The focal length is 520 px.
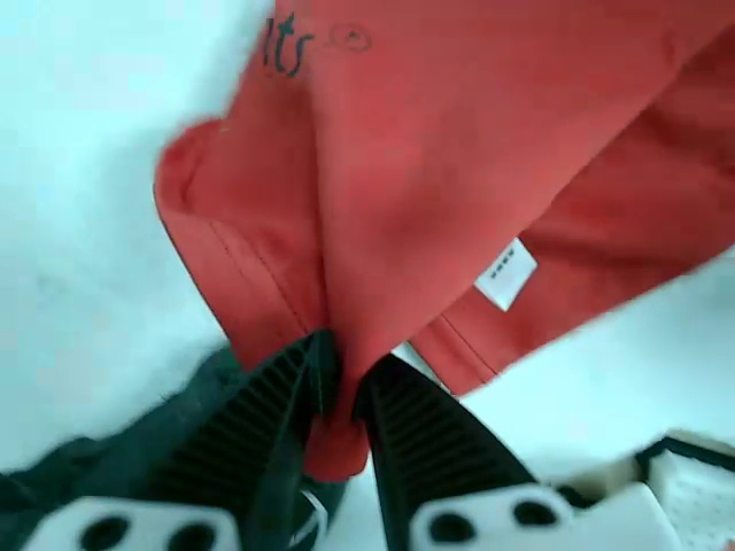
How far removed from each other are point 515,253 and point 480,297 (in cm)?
2.3

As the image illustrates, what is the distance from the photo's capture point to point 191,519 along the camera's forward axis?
0.235ft

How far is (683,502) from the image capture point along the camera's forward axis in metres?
0.248

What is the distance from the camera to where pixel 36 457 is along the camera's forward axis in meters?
0.259

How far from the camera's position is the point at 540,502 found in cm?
7.6

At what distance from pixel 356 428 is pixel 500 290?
0.101 metres

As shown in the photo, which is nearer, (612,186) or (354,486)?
(612,186)

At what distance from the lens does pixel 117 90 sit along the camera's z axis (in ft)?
0.624

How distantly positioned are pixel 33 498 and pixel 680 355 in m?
0.318

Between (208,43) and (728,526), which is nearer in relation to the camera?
(208,43)

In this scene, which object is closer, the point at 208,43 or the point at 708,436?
the point at 208,43

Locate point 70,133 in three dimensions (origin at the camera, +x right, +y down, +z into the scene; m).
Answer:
(-0.112, -0.053, 0.196)

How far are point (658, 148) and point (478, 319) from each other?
92 millimetres

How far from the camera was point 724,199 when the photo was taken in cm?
19.6

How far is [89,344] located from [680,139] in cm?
25.5

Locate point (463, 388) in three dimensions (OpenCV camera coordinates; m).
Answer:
(0.041, 0.049, 0.223)

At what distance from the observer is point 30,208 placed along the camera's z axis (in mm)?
208

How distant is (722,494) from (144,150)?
0.986 ft

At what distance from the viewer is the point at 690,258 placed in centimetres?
20.6

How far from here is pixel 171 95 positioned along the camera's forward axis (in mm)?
191

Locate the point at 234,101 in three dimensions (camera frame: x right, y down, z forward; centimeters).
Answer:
(-4.7, -6.2, 18.6)
